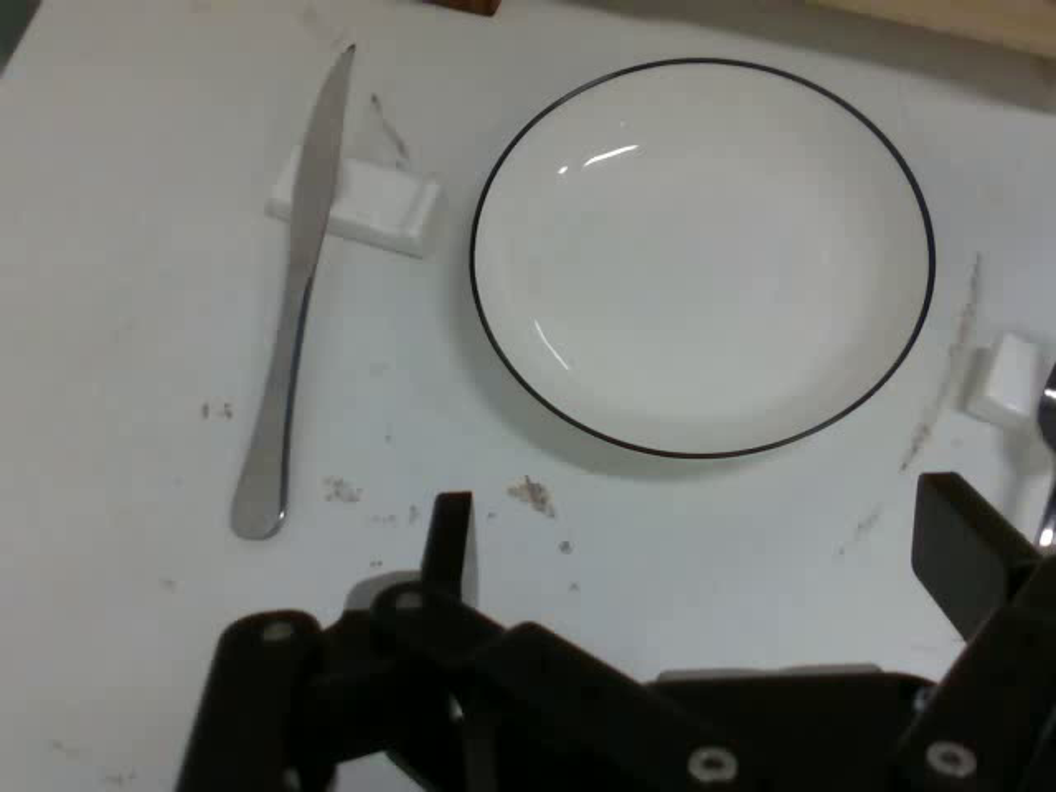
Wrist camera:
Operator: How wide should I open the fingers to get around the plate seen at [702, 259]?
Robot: 18.5 centimetres.
